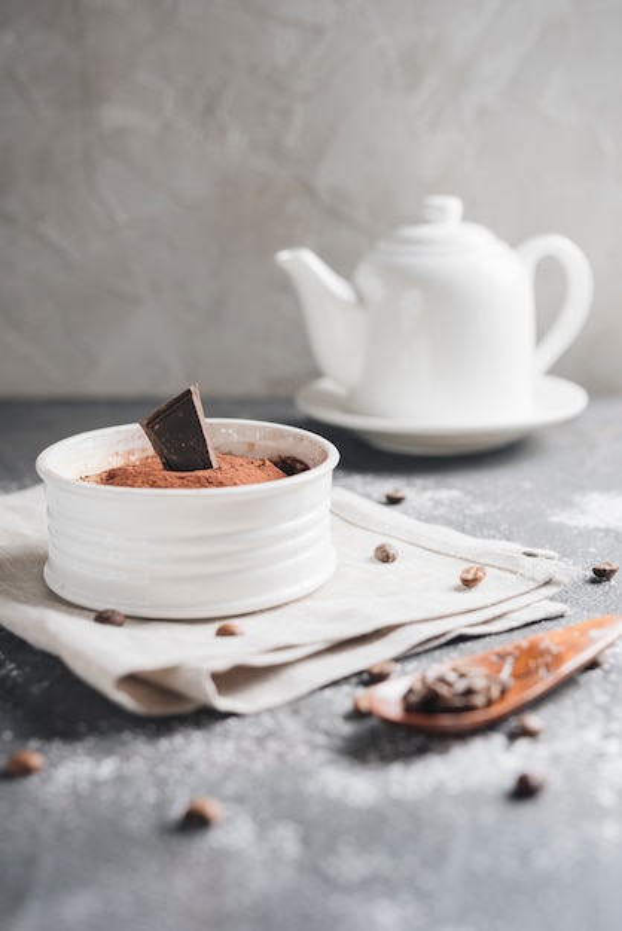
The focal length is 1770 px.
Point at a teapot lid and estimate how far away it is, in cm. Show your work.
Location: (439, 231)
Endpoints: (378, 243), (488, 229)
Apparent size = sqrt((488 - 378)**2 + (243 - 229)**2) = 111 px
True size ~ 5.4 cm
Distance = focal length * true size / apparent size = 1770 * 5.4 / 111 = 86.1 cm
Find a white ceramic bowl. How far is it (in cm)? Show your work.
Location: (188, 528)
Endpoints: (51, 531), (328, 522)
Apparent size = sqrt((328 - 51)**2 + (531 - 522)**2) = 277 px
True size ~ 10.3 cm
Distance = focal length * true size / apparent size = 1770 * 10.3 / 277 = 65.8 cm
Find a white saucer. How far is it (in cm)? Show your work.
Location: (441, 437)
Endpoints: (304, 411), (584, 408)
Apparent size = sqrt((584 - 304)**2 + (411 - 408)**2) = 280 px
True size ~ 13.8 cm
Distance = focal length * true size / apparent size = 1770 * 13.8 / 280 = 87.2 cm
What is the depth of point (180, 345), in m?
1.012
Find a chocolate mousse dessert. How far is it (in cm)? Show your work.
Location: (189, 452)
Endpoints: (85, 476), (305, 464)
Apparent size = sqrt((305 - 85)**2 + (476 - 464)**2) = 220 px
True size ~ 8.5 cm
Distance = focal length * true size / apparent size = 1770 * 8.5 / 220 = 68.4 cm
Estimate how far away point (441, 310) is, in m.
0.844
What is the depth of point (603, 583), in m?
0.699
